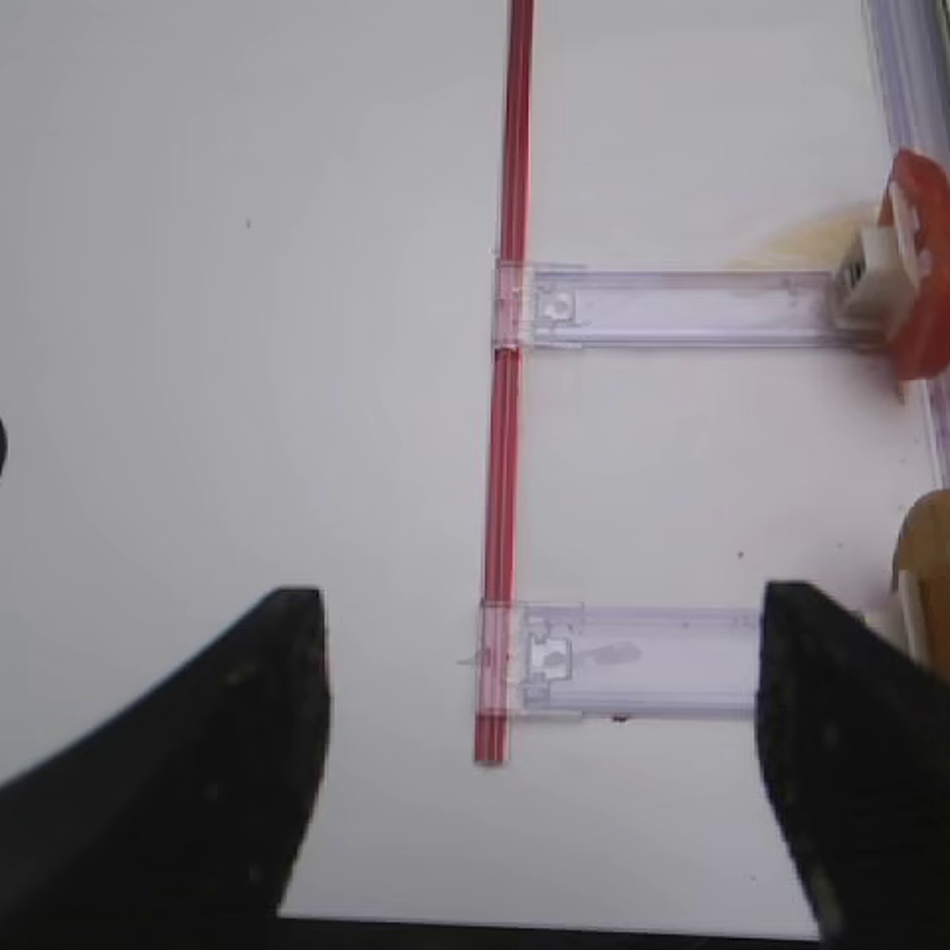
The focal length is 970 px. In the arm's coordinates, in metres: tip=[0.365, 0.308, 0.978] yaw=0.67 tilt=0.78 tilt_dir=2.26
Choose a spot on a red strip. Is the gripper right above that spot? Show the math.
Red strip: at (501, 493)
Spot straight below the gripper: (551, 777)
Gap right in the image ≈ -0.017 m
Gap up in the image ≈ 0.100 m
Image right, in the arm's axes = (cos(yaw), sin(yaw)) = (cos(0.67), sin(0.67)) = (0.784, 0.621)
Image up, in the arm's axes = (-sin(yaw), cos(yaw)) = (-0.621, 0.784)
Move = gap right × image right + gap up × image up = -0.017 × (0.784, 0.621) + 0.100 × (-0.621, 0.784) = (-0.075, 0.068) m
Target = tip + move = (0.365, 0.308) + (-0.075, 0.068) = (0.290, 0.376) m
Length of the move = √((-0.075)² + 0.068²) = 0.101 m
Lined up (within 0.02 m)? 0.101 ≥ 0.02, so no
